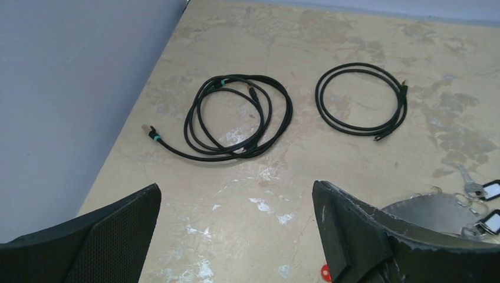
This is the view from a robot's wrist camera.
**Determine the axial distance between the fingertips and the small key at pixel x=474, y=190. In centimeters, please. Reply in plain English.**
For the fingertips to be even with the small key at pixel x=474, y=190, the arm must advance 11.1 cm.

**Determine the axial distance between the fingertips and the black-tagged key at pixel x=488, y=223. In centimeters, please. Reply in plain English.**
For the fingertips to be even with the black-tagged key at pixel x=488, y=223, the arm must advance 6.6 cm.

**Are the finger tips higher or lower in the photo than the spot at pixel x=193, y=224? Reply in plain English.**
In the photo, the finger tips appear higher than the spot at pixel x=193, y=224.

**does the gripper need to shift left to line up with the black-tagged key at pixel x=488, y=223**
No

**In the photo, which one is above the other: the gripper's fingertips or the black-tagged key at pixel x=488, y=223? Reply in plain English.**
In the photo, the gripper's fingertips are above the black-tagged key at pixel x=488, y=223.

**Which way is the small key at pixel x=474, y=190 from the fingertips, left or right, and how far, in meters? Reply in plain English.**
Laterally, the small key at pixel x=474, y=190 lies away from the gripper tips by 0.331 m right.

